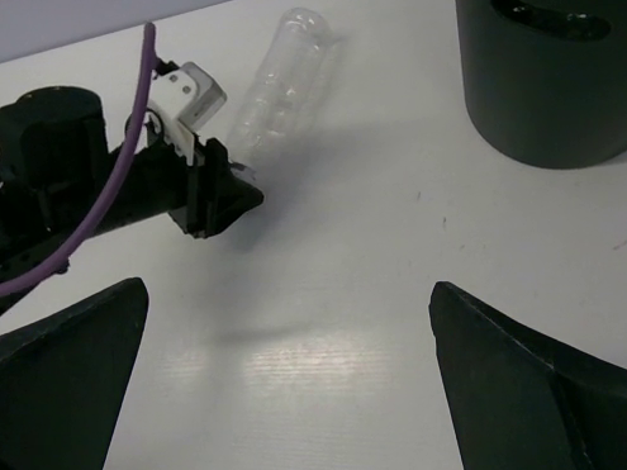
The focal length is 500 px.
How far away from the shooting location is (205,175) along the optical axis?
0.428 metres

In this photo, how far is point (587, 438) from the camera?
0.067 m

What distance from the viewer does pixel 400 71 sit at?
52.9 centimetres

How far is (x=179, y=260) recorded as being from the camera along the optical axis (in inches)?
21.73

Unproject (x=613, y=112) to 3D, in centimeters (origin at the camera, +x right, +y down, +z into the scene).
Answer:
(21.2, -8.7, 34.9)

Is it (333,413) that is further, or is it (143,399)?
(143,399)

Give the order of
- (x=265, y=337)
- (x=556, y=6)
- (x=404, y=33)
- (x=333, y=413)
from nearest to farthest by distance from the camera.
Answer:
(x=556, y=6)
(x=333, y=413)
(x=265, y=337)
(x=404, y=33)

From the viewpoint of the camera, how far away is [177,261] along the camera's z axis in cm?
55.2

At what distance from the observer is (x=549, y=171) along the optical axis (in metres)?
0.459

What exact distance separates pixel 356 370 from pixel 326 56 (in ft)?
1.128

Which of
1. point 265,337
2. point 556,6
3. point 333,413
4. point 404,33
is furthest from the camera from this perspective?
point 404,33

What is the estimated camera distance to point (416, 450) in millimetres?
434

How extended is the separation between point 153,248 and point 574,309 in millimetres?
432

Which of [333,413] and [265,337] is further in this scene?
[265,337]

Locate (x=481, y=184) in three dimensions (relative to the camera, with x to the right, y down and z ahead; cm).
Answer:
(16.0, -4.8, 47.5)

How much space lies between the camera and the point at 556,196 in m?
0.452

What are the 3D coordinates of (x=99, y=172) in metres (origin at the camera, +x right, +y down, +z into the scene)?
(-0.158, -0.046, 0.362)

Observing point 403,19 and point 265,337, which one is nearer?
point 265,337

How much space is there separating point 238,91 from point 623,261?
0.433 meters

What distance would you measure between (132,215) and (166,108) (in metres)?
0.094

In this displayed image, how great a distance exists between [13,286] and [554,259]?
0.425 meters

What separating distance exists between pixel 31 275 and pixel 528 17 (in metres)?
0.352

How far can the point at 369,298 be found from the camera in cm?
47.9
